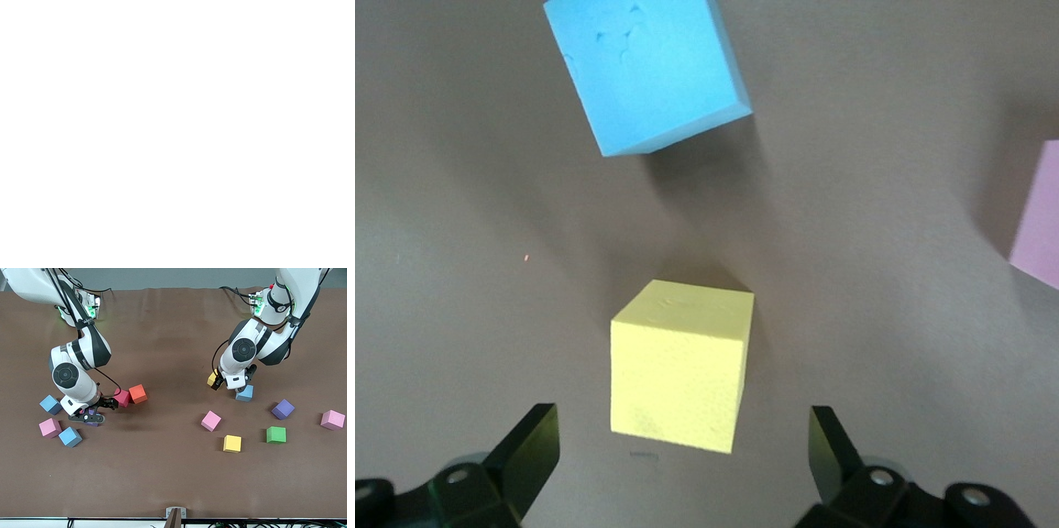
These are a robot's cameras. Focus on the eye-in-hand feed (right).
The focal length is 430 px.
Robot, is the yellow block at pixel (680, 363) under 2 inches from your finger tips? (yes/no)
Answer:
Yes
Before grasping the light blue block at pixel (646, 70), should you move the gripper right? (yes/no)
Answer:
No
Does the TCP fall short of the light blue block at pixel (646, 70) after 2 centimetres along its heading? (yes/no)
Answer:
No
